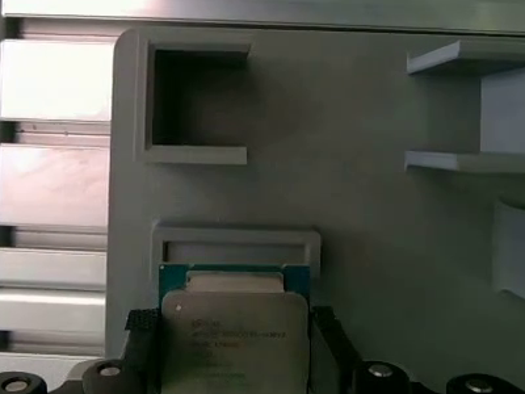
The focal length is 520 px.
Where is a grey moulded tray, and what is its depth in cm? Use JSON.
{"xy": [524, 86], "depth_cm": 16.4}
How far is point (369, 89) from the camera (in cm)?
19.0
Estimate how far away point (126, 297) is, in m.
0.188
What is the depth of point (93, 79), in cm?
19.8
